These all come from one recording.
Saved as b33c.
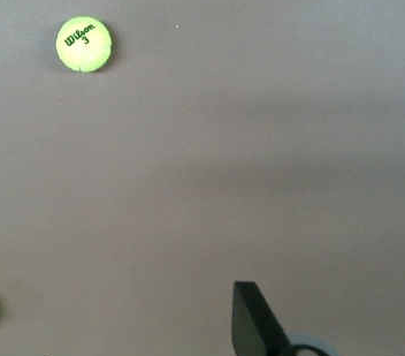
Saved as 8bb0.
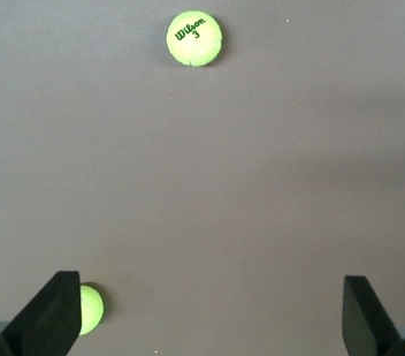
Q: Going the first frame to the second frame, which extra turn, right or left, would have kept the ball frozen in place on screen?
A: Right
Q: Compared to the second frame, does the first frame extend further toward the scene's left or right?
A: Right
